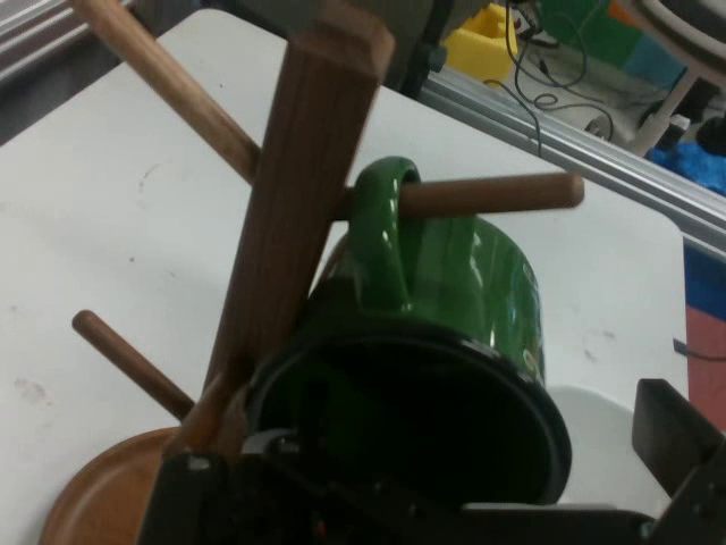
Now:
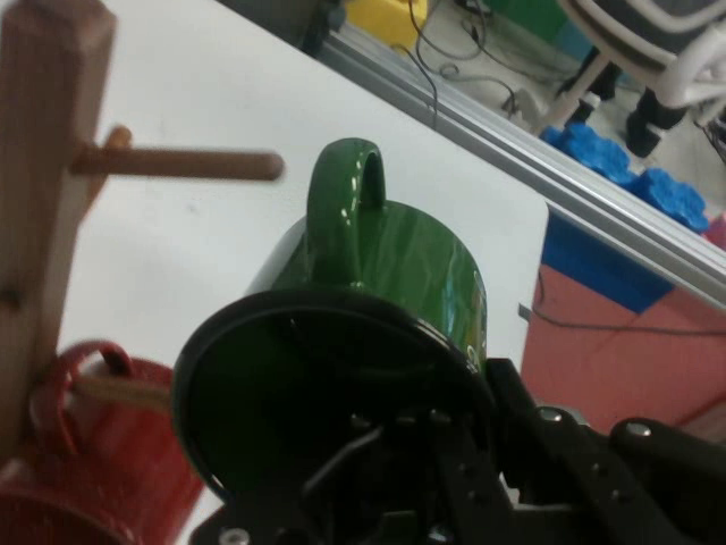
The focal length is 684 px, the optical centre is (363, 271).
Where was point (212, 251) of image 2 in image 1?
hidden
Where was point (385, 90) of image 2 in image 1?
[483, 126]
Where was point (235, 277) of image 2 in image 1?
hidden
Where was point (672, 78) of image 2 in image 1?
out of view
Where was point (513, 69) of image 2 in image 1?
[585, 98]
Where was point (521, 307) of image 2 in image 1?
[677, 343]
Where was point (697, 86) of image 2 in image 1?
out of view
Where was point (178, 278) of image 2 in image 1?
hidden
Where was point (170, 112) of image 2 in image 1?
hidden
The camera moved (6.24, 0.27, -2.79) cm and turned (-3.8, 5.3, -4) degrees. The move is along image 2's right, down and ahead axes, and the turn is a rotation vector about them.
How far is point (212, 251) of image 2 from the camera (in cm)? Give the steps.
Match in image 1: hidden, so can't triangulate
Depth: about 57.4 cm
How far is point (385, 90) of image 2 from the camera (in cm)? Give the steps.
Match in image 1: (483, 126)
Lens distortion: small
Without the rotation = (483, 126) rotated by (3.8, -5.3, 4) degrees = (431, 87)
Shift in x = 431 - 385 = 46 px
Pixels from centre = 431 - 363 = 68 px
Depth = (focal length * move right - pixels from centre * move ahead) / shift = (684 * 6.24 - 68 * (-2.79)) / 46 = (4268.16 - (-189.72)) / 46 = 4457.88 / 46 = 96.9 cm
